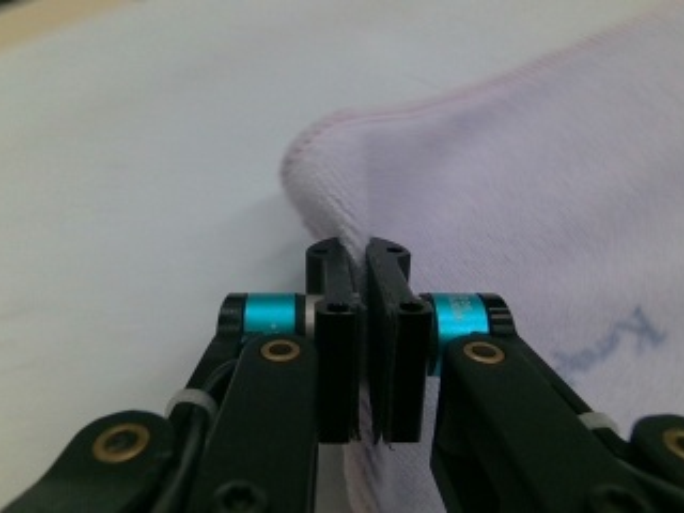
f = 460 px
The spot at pixel (422,405) lies at roughly 8.0cm from the camera.
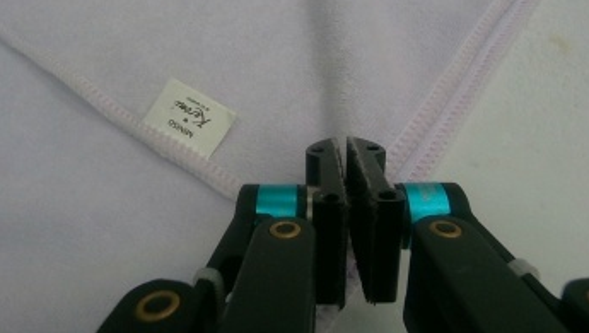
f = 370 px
The spot at pixel (226,166) lies at roughly 12.5cm from the camera.
